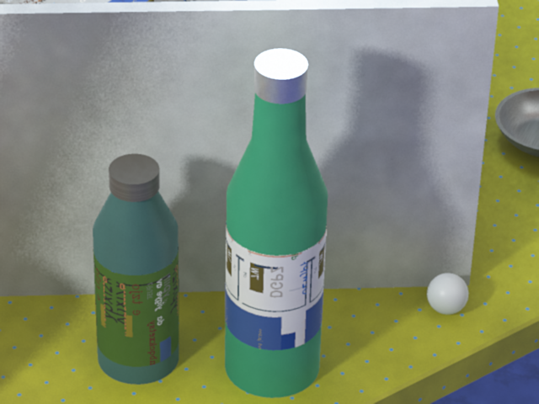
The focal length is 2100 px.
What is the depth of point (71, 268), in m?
1.36
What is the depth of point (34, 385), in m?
1.31
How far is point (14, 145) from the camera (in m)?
1.30
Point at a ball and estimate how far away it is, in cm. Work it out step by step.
Location: (447, 294)
Edges: (433, 279), (462, 308)
Span in the image = sqrt((462 - 433)**2 + (308 - 279)**2) = 41 px
True span ~ 2.6 cm
Distance from the camera = focal length * true span / span in the image = 2100 * 2.6 / 41 = 133.2 cm
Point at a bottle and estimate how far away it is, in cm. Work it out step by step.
Location: (275, 240)
Edges: (227, 222), (326, 224)
Span in the image = sqrt((326 - 227)**2 + (224 - 222)**2) = 99 px
True span ~ 5.9 cm
Distance from the camera = focal length * true span / span in the image = 2100 * 5.9 / 99 = 125.2 cm
